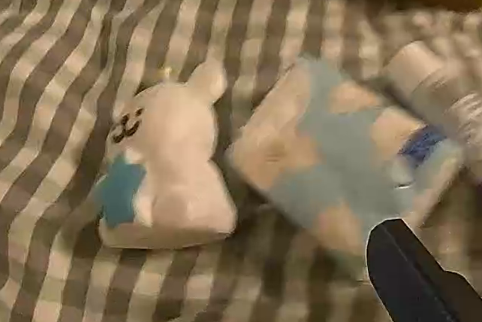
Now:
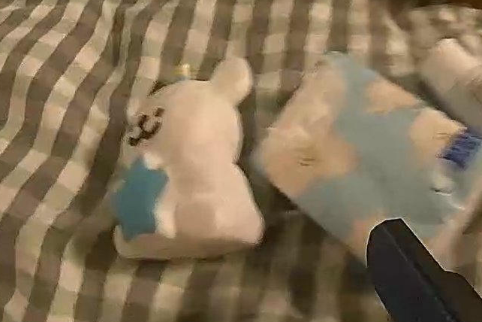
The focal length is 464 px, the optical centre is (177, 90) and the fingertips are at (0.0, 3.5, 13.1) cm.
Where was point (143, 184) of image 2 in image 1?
[124, 179]
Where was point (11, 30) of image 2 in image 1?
[5, 35]
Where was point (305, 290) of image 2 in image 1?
[276, 277]
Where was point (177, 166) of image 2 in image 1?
[155, 162]
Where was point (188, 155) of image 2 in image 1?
[164, 151]
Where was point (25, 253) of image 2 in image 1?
[16, 244]
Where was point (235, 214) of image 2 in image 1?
[208, 206]
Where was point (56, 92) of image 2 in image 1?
[47, 94]
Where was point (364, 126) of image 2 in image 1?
[329, 125]
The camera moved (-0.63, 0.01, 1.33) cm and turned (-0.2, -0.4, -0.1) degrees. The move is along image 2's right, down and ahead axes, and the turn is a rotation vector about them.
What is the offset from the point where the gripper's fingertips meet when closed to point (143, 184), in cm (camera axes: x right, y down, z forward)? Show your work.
Match in image 1: (124, 179)
Lens distortion: small
Corrected for the turn = (124, 179) rotated by (0.2, 0.4, 0.1) degrees = (127, 177)
Parallax in x = 127 − 143 = -16 px
Pixels from centre = 127 − 177 = -50 px
Depth = (focal length × move right − pixels from centre × move ahead) ÷ parallax = (464 × (-0.63) − (-50) × 1.33) ÷ (-16) = (-292.32 − (-66.5)) ÷ (-16) = -225.82 ÷ (-16) = 14.1 cm
Right of the camera = (x − centre x) × depth ÷ focal length = (143 − 177) × 14.1 ÷ 464 = -1.0 cm
Down from the camera = (y − centre y) × depth ÷ focal length = (184 − 90) × 14.1 ÷ 464 = 2.9 cm
From the fingertips = (right, down, depth) − fingertips = (-1.0, 2.9, 14.1) − (0.0, 3.5, 13.1) = (-1.0, -0.6, 1.0) cm
Would closing now pinch that exact spot? maybe
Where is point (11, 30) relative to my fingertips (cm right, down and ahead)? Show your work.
Match in image 1: (5, 35)
Lens distortion: too large to triangulate
Depth by eye ≈ 20.9 cm
Right of the camera ≈ -7.9 cm
Down from the camera ≈ -2.8 cm
From the fingertips = (right, down, depth) − fingertips = (-7.9, -2.8, 20.9) − (0.0, 3.5, 13.1) = (-7.9, -6.3, 7.8) cm
Would closing now pinch that exact spot? no
